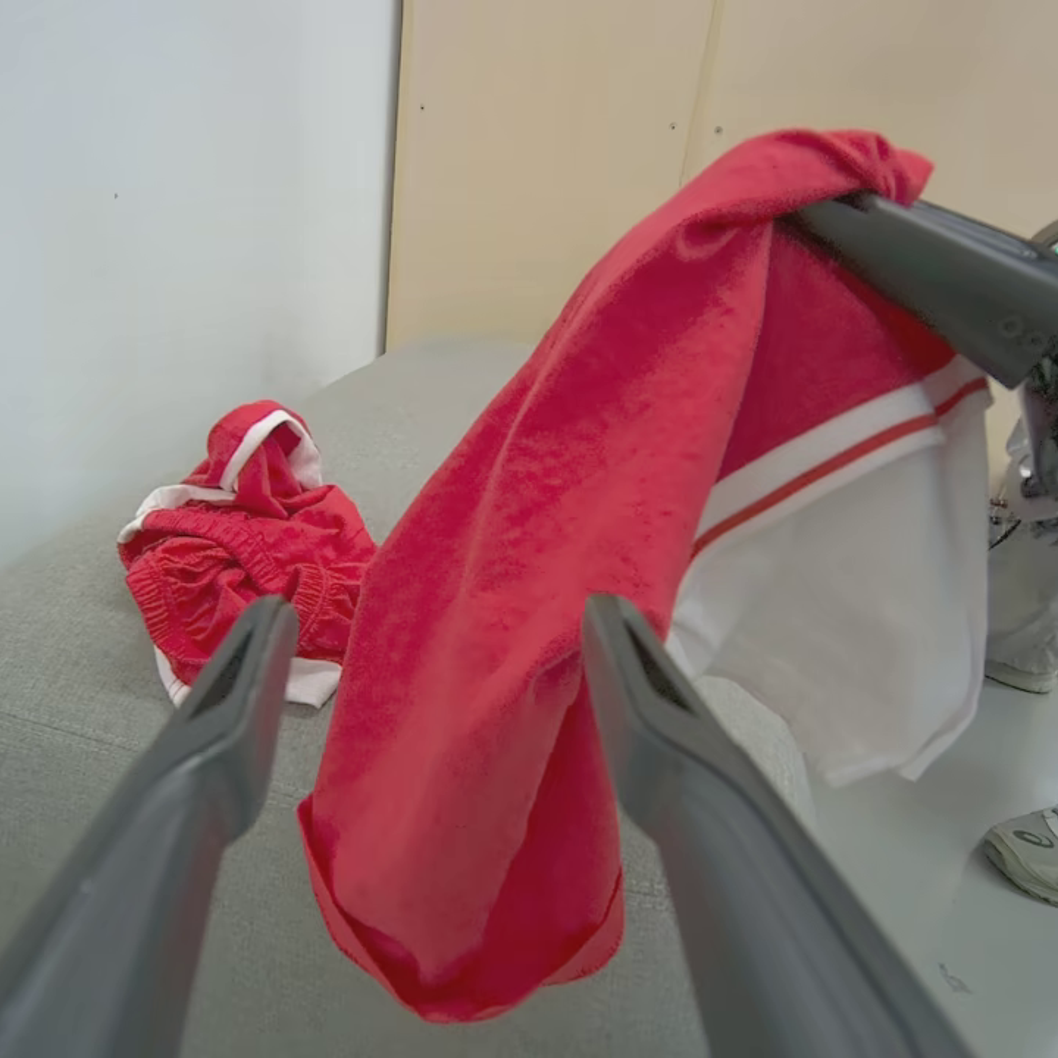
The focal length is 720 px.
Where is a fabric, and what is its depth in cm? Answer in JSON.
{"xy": [247, 534], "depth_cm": 40.9}
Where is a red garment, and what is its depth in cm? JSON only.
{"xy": [717, 347], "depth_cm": 16.4}
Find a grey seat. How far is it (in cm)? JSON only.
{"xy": [18, 703], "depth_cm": 39.0}
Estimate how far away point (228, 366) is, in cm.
108.1
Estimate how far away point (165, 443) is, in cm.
97.6
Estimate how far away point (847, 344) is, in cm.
17.6
